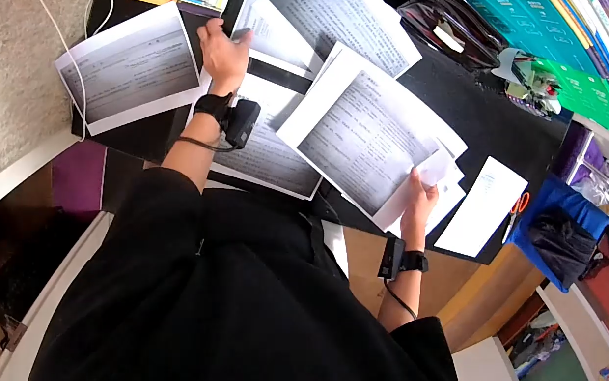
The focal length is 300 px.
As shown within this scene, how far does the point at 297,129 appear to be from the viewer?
56.4 cm

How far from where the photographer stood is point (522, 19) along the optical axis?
0.345 metres

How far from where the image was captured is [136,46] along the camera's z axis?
481 mm

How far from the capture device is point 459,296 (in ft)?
6.462

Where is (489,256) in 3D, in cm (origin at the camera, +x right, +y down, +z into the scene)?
(63.4, 23.4, 86.7)

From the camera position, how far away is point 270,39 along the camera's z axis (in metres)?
0.510

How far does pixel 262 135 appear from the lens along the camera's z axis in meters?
0.600

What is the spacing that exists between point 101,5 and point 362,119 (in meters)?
0.574

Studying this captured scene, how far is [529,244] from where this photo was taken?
1.253 metres

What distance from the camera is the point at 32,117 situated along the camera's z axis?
0.385m

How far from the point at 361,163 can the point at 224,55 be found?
313 millimetres

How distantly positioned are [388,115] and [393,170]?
10.4 cm

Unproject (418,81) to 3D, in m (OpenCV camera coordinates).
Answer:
(0.263, -0.233, 0.610)

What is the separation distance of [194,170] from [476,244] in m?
0.900

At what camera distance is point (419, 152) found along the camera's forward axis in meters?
0.536

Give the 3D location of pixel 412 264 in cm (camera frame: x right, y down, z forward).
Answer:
(18.7, 12.6, 48.3)

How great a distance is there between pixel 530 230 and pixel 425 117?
3.978 feet
